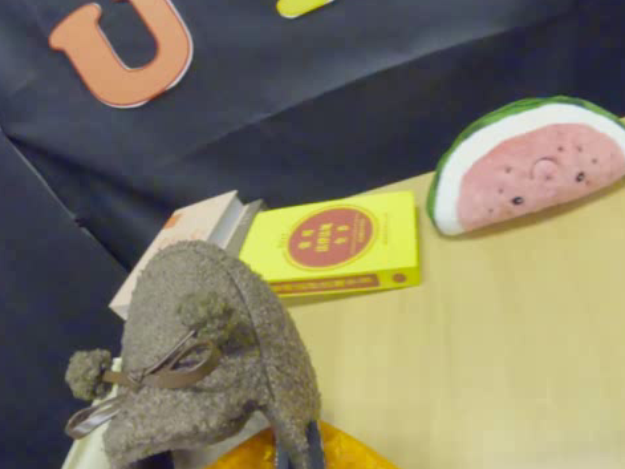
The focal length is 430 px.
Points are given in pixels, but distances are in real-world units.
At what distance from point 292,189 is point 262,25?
0.396 meters

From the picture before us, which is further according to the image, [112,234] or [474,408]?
[112,234]

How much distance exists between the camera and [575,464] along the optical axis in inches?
10.10

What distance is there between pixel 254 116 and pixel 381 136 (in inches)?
10.02

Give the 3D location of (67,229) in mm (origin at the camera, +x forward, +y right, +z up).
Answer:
(1035, -672, 17)

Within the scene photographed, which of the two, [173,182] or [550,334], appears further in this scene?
[173,182]

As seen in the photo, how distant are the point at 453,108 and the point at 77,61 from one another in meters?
0.810

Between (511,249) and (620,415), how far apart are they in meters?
0.290

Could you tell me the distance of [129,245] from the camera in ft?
3.609

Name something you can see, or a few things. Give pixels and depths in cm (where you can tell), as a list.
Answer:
- yellow book (336, 245): 58.8 cm
- fuzzy brown shoe (210, 348)
- watermelon plush (531, 165): 47.2 cm

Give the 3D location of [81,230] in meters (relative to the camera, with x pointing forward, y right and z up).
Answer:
(1.069, -0.642, 0.013)

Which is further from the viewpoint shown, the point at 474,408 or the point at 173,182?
the point at 173,182

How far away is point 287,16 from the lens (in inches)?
26.68

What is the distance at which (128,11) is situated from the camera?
27.40 inches

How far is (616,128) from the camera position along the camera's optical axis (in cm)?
43.1

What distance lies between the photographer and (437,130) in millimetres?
772

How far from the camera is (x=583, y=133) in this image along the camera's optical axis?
1.439 ft

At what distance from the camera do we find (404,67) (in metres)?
0.705
